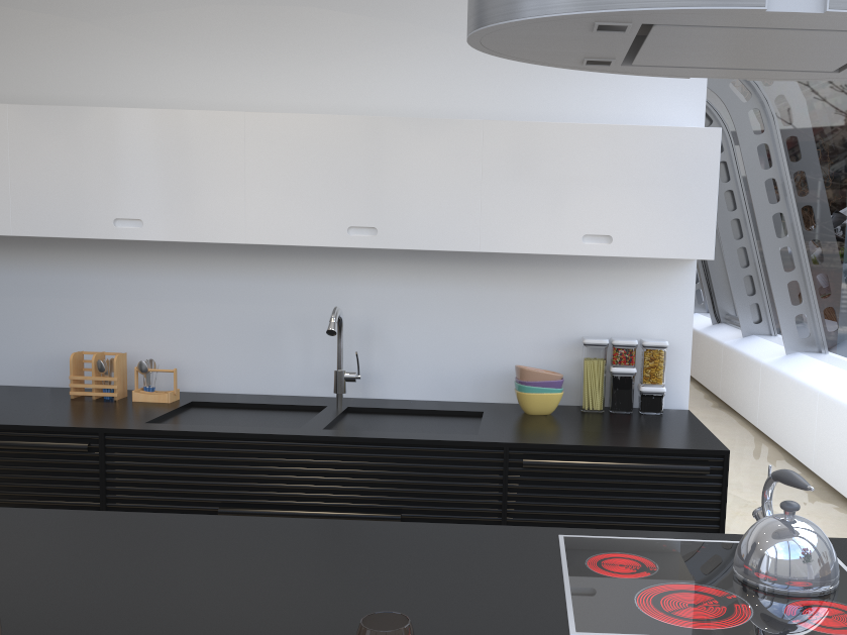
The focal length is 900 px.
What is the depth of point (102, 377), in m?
3.71
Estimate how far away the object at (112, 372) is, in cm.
376.7
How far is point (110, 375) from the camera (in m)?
3.72
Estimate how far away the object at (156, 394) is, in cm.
374.3
